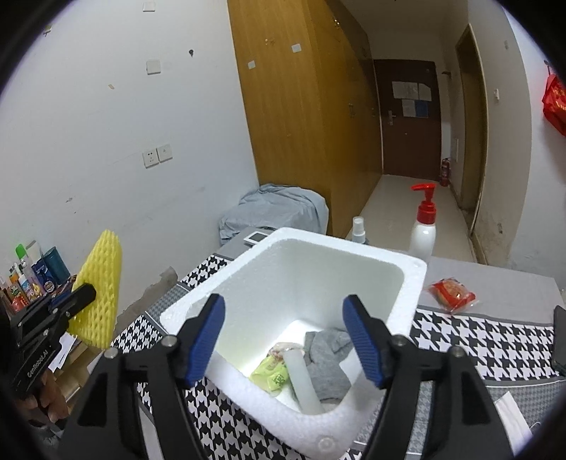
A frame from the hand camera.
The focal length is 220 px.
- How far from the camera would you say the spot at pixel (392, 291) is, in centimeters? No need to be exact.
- ~18 cm.
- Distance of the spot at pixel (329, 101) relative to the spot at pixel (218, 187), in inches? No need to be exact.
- ~37 in.
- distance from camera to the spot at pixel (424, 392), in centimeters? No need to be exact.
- ~18 cm.
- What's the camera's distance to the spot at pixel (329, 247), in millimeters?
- ~215 mm.
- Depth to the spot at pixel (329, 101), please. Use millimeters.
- ~1208 mm.
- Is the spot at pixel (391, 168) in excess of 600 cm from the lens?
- Nope.
